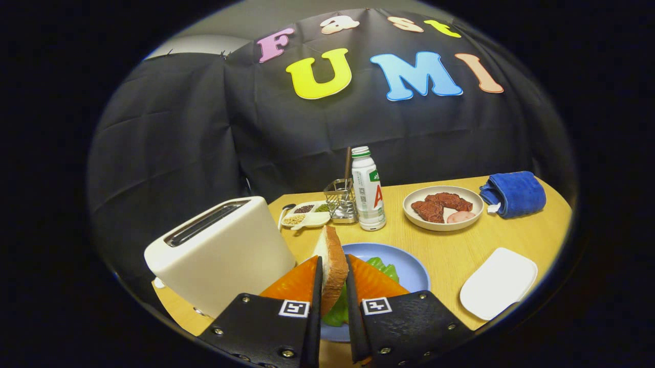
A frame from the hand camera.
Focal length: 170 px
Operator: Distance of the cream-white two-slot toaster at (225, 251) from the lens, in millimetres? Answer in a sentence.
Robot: The cream-white two-slot toaster at (225, 251) sits 156 millimetres from the camera.
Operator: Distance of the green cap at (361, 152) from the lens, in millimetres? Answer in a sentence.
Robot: The green cap at (361, 152) sits 328 millimetres from the camera.
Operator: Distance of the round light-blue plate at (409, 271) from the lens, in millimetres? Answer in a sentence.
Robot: The round light-blue plate at (409, 271) sits 202 millimetres from the camera.
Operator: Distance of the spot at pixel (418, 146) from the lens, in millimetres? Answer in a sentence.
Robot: The spot at pixel (418, 146) sits 591 millimetres from the camera.
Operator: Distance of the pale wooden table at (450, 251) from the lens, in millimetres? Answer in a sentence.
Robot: The pale wooden table at (450, 251) sits 222 millimetres from the camera.
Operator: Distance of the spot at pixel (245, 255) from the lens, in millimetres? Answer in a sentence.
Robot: The spot at pixel (245, 255) sits 182 millimetres from the camera.
